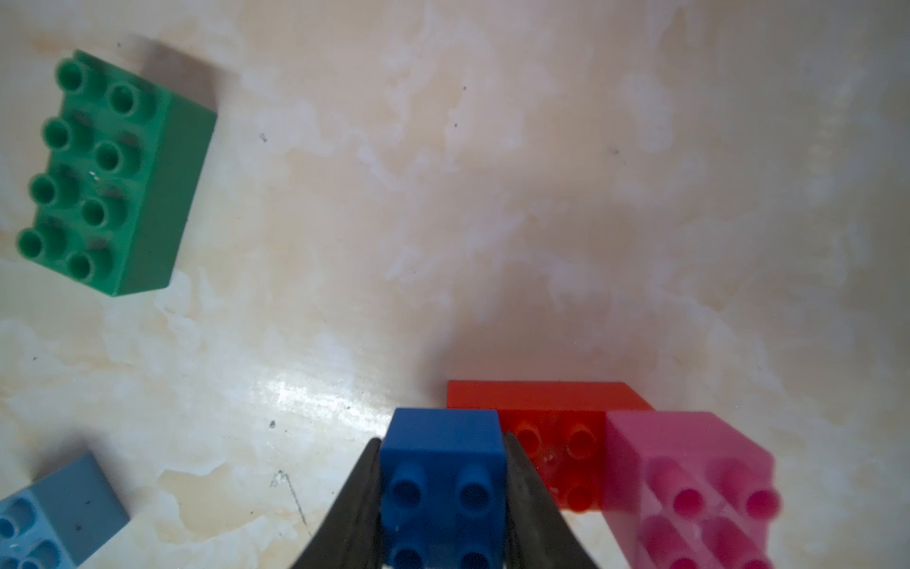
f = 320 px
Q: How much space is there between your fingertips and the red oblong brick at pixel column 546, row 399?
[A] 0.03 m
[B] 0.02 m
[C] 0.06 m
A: A
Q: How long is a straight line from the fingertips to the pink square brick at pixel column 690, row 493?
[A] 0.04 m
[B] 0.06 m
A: B
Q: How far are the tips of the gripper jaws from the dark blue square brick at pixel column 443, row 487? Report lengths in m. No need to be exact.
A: 0.02 m.
